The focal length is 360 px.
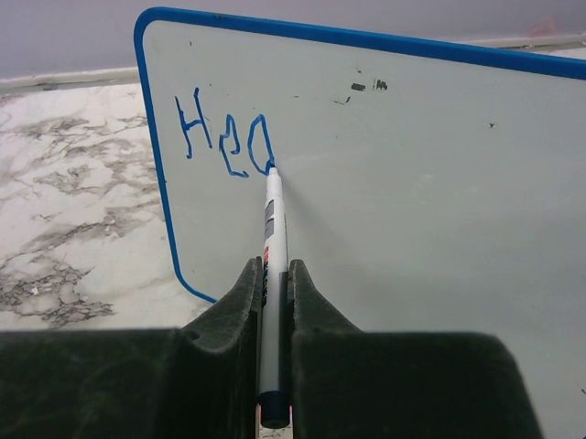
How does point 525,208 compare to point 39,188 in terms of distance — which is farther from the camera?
point 39,188

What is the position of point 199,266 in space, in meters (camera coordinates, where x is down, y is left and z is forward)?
(0.034, 0.075, 0.277)

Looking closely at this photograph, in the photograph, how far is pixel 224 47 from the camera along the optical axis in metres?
0.172

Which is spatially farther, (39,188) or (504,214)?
(39,188)

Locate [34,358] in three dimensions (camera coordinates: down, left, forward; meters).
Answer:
(0.013, 0.025, 0.034)

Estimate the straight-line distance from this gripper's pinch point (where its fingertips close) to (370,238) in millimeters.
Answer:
66

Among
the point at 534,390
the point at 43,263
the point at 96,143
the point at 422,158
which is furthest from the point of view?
the point at 96,143

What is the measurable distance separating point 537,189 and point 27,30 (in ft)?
2.062

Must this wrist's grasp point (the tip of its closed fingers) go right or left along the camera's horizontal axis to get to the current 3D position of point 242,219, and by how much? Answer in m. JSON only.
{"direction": "left", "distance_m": 0.028}

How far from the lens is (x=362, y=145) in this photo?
6.65 inches

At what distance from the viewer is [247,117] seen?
0.614ft

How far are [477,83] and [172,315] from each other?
0.285m

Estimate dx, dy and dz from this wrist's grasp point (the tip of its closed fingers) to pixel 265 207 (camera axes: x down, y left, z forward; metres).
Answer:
(-0.027, 0.009, 0.023)

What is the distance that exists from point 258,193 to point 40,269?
279 millimetres

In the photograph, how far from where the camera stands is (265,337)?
0.335ft

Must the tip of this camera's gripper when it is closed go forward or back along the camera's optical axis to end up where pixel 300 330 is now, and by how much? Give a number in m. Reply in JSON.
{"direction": "back", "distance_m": 0.071}

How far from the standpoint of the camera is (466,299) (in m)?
0.190

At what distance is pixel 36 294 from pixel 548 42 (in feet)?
2.176

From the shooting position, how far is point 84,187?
15.92 inches

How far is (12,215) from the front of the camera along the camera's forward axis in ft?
1.292

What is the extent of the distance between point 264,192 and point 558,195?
5.58 inches

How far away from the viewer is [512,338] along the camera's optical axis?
19.1 centimetres

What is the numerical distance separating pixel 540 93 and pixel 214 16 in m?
0.142

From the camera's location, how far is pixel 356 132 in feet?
0.546

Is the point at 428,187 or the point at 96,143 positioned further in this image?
the point at 96,143

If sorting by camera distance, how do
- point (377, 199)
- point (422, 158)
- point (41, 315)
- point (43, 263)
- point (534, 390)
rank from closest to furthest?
1. point (422, 158)
2. point (377, 199)
3. point (534, 390)
4. point (41, 315)
5. point (43, 263)

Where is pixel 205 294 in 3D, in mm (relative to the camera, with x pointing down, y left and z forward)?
(59, 74, 293)
